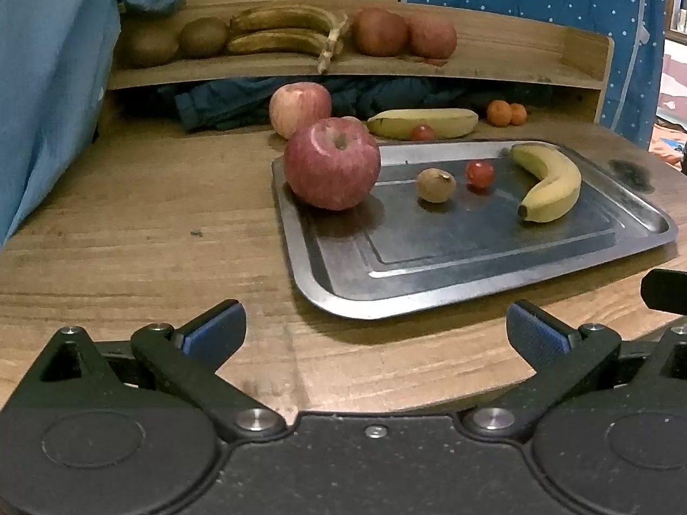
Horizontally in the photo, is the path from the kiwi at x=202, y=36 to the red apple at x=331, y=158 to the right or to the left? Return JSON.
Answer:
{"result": "right"}
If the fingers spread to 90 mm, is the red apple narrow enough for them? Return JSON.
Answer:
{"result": true}
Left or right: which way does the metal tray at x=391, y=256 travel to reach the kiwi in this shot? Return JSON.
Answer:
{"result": "left"}
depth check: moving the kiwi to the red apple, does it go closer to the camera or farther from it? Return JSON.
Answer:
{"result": "closer"}
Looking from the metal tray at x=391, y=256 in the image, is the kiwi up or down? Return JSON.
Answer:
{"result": "up"}
